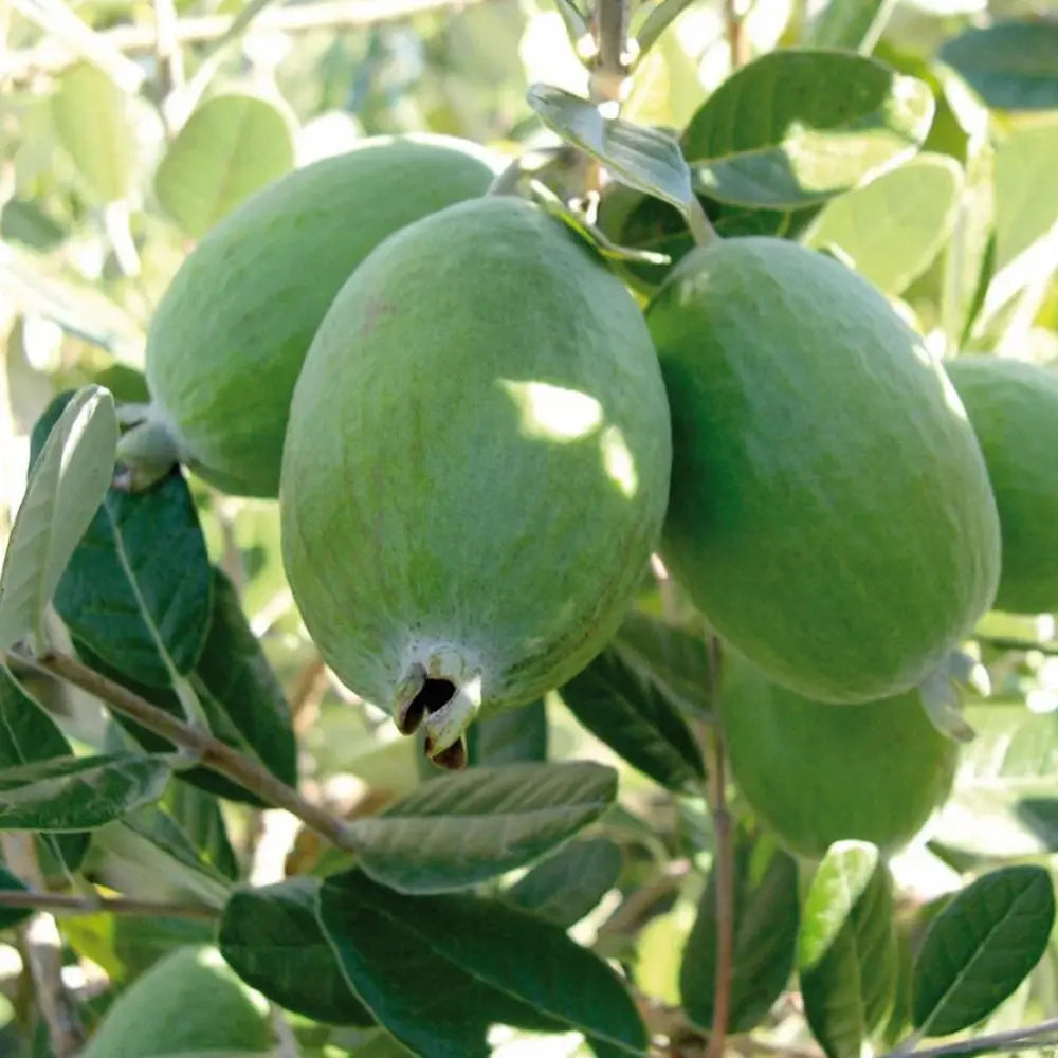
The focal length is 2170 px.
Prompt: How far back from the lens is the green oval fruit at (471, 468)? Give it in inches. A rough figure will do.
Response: That's 10 inches.

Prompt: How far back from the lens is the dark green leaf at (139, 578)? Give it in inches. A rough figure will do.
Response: That's 13 inches.

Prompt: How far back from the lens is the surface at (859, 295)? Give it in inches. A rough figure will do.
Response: That's 12 inches.

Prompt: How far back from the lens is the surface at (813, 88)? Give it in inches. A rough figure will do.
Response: That's 13 inches.

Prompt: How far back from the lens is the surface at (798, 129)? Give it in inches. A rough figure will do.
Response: That's 13 inches.

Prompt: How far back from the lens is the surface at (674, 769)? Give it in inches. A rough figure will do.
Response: That's 14 inches.

